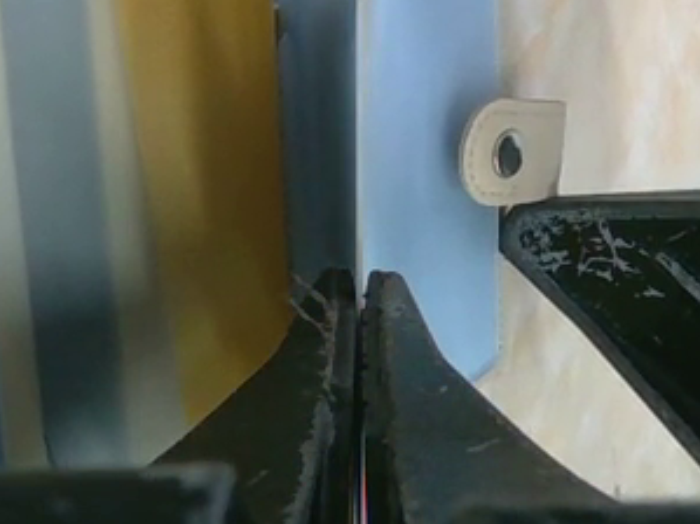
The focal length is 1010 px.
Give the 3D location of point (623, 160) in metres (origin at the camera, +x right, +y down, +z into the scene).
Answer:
(0.082, -0.031, 0.301)

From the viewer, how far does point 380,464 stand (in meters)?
0.083

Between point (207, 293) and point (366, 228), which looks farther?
point (366, 228)

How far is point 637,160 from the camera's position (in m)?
0.310

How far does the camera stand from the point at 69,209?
0.132m

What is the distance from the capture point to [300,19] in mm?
165

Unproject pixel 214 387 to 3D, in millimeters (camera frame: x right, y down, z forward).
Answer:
(-21, 19, 161)

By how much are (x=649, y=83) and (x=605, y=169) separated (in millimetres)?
41

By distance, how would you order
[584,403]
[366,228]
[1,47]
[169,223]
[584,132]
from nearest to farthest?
[1,47]
[169,223]
[366,228]
[584,132]
[584,403]

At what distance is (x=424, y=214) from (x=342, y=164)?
1.16 inches

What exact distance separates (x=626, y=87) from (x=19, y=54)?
0.697 ft

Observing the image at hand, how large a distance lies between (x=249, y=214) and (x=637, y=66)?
0.182m

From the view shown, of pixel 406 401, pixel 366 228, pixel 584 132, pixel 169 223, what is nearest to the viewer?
pixel 406 401

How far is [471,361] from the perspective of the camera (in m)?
0.220

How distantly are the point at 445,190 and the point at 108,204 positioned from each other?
88 mm

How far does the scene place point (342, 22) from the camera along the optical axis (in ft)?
0.569

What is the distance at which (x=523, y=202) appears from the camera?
218mm

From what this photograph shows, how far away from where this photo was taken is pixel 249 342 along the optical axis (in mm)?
166

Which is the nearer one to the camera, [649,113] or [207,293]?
[207,293]

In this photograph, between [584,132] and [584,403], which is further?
[584,403]

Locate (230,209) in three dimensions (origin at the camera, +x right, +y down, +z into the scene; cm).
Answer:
(-1.8, -0.8, 15.8)

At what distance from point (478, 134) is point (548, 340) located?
84mm

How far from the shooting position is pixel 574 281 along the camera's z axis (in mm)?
216
